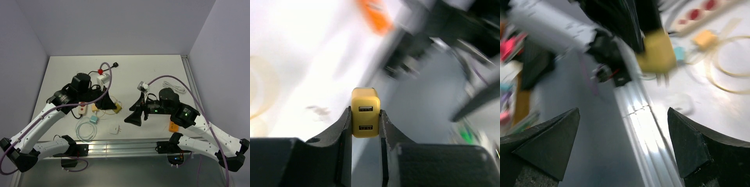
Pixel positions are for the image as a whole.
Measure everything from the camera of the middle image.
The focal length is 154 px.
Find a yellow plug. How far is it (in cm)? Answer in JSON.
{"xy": [365, 113], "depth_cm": 13.1}
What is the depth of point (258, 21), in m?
0.327
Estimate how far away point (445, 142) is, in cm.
70.6
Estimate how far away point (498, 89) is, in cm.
14.4
